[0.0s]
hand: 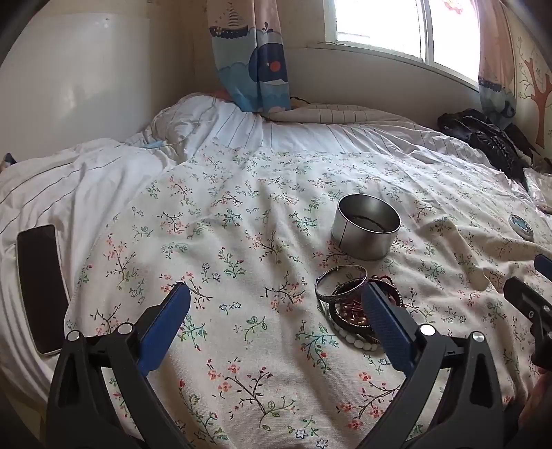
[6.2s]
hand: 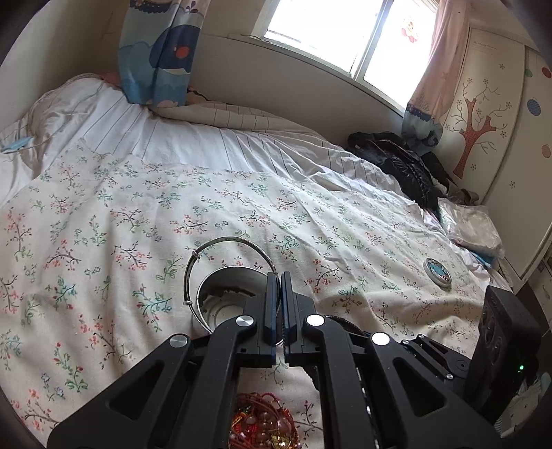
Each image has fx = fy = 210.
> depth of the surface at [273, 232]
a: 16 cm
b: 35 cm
b
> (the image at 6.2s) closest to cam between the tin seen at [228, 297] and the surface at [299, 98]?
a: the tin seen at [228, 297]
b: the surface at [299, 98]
a
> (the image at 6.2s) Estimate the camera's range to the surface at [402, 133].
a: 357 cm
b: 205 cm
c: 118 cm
c
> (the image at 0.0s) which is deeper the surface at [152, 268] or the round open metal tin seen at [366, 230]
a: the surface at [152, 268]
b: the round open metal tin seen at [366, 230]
b
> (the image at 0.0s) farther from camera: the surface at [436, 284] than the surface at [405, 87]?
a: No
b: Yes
a
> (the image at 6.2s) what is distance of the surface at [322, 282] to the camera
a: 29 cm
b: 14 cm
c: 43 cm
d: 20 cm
a
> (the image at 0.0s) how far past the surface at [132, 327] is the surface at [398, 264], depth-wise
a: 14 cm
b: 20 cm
b
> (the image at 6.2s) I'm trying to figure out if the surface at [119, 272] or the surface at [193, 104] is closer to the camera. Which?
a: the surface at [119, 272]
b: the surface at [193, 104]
a
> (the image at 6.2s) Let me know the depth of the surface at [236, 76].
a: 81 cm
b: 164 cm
a
